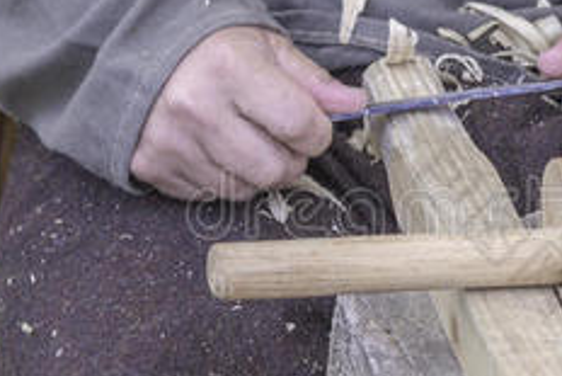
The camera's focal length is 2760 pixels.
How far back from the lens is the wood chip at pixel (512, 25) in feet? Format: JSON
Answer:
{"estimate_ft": 4.5}
